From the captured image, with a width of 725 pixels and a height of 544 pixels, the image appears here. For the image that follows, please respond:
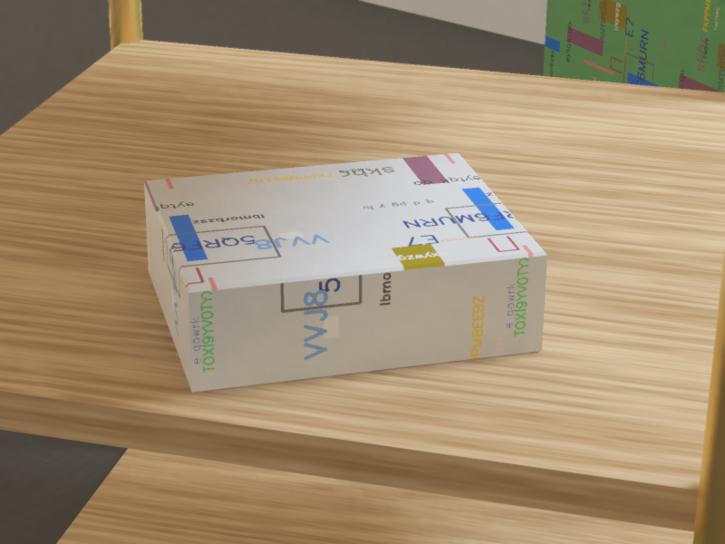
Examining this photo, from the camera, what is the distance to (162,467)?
0.751 m

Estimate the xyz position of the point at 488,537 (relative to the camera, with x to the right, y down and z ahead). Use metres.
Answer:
(0.051, 0.109, 0.704)

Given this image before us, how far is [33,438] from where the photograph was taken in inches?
31.28

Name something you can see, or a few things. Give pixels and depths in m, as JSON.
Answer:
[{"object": "box", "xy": [340, 270], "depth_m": 0.434}]

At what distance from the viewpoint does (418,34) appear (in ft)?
14.056

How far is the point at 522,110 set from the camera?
63.2 centimetres

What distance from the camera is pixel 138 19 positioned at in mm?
700

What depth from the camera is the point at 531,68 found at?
4.051 m

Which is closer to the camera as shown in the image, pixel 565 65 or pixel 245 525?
pixel 245 525

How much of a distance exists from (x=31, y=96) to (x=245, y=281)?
350.6 cm

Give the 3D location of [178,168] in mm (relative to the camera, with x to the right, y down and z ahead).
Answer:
(-62, -35, 577)

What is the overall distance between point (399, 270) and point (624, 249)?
0.109 meters

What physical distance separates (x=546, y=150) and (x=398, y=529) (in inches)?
7.60

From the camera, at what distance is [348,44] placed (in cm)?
420.5

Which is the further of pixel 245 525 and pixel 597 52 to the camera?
pixel 597 52

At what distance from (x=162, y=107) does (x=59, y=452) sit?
0.716 ft

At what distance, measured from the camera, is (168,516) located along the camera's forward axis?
71.6 cm
